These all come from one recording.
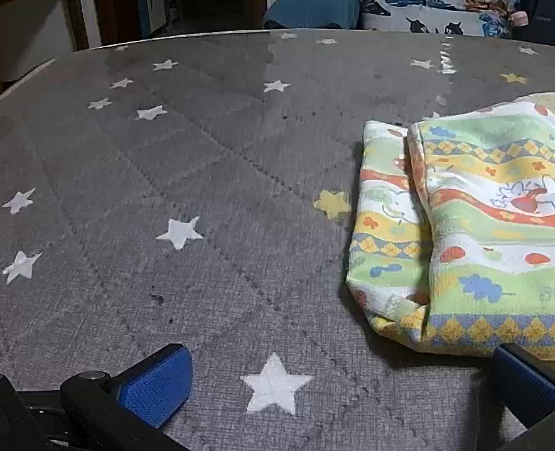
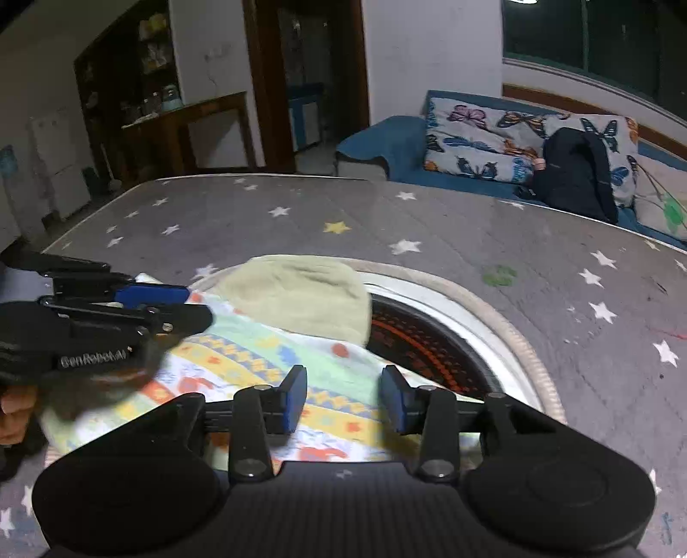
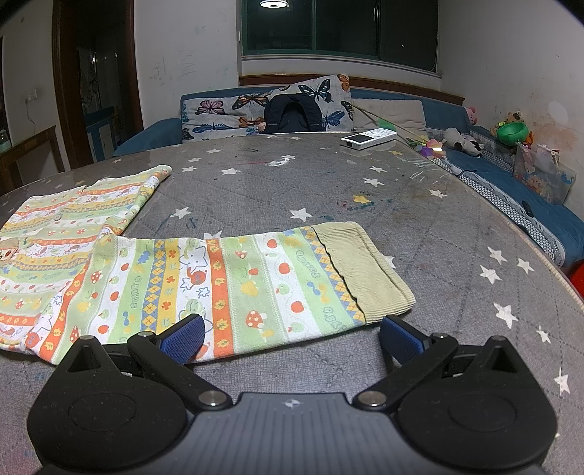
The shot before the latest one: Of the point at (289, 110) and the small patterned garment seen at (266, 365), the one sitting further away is the point at (289, 110).
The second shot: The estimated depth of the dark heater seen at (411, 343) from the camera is 0.182 metres.
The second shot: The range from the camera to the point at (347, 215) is 0.313 metres.
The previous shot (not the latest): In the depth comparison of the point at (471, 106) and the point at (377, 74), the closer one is the point at (471, 106).
